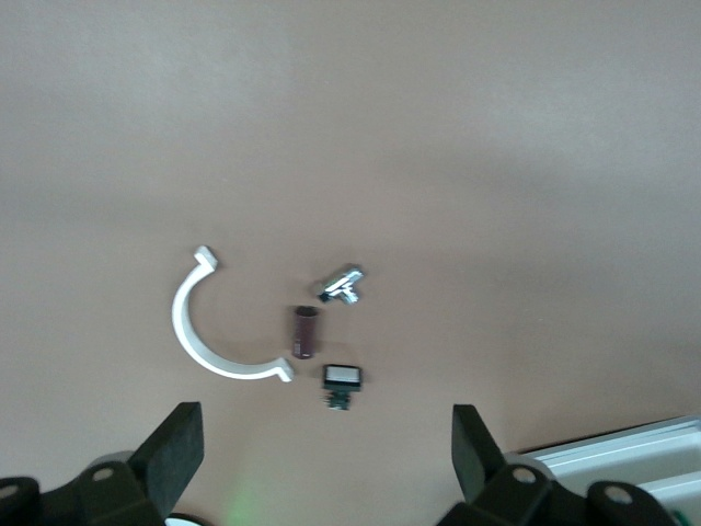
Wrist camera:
Operator: which way to nudge the arm for the white clip at column 192, row 341, left or right
1) right
2) left
Robot: 2
Operator: In image terms, is the dark cylinder at column 305, row 332 left of the end effector?
1) No
2) Yes
Robot: 2
Operator: What's the depth of the metal fitting at column 342, row 285 in this frame?
1) 1.028 metres
2) 0.246 metres
3) 2.103 metres
4) 0.503 metres
Robot: 4
Operator: does the gripper's pointing line pass within 0.03 metres of the metal fitting at column 342, row 285
1) No
2) Yes
Robot: 2
Operator: Report the depth value at the dark cylinder at column 305, row 332.
1) 0.965 metres
2) 0.520 metres
Robot: 2
Operator: Along the gripper's pointing direction, would the black switch at column 342, row 384 lie beyond a 0.7 metres advance?
1) Yes
2) No
Robot: 2
